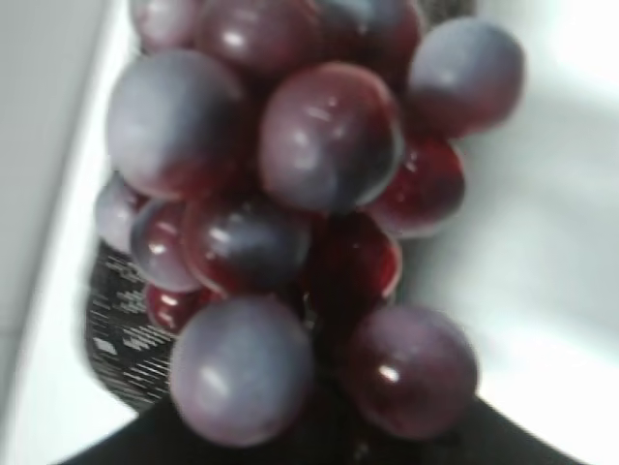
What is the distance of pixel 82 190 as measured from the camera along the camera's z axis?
50.6cm

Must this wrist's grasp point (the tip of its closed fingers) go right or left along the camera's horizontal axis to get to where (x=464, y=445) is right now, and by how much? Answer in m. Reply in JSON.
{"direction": "right", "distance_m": 0.019}

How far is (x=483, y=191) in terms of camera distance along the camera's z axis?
303 millimetres

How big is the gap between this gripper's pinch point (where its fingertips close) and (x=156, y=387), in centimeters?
22.7

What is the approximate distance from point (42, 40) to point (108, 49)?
0.381ft

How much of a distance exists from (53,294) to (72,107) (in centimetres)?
20.5

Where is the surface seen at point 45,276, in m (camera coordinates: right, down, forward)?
(-0.295, 0.063, 0.530)

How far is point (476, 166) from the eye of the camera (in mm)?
306

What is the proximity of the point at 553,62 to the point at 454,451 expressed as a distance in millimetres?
284

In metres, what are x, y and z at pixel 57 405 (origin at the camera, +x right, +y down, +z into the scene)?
(-0.270, 0.197, 0.508)

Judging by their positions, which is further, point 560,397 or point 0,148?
point 0,148

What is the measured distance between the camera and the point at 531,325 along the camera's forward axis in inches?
11.23

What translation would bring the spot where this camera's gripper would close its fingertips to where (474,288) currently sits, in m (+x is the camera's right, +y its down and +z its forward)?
(0.101, 0.011, 0.182)

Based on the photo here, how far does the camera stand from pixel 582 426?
268 mm

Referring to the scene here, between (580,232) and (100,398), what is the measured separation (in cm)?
44.8

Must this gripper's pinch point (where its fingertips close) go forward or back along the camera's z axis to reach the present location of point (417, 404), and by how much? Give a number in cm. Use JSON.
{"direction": "back", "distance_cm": 5.1}

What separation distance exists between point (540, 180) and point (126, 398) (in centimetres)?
29.5

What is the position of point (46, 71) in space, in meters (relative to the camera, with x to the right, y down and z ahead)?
(-0.299, -0.166, 0.539)

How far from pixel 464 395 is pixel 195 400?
3.9cm

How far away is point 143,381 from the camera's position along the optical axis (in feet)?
1.021

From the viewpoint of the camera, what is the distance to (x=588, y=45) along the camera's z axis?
0.277 m

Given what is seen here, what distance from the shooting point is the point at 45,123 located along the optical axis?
53.6cm

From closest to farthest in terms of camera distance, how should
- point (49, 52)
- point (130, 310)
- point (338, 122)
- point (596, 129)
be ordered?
point (338, 122) < point (596, 129) < point (130, 310) < point (49, 52)

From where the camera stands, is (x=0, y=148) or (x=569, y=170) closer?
(x=569, y=170)

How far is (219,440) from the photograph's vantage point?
0.212 feet

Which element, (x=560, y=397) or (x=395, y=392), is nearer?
(x=395, y=392)

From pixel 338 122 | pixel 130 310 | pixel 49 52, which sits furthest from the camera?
pixel 49 52
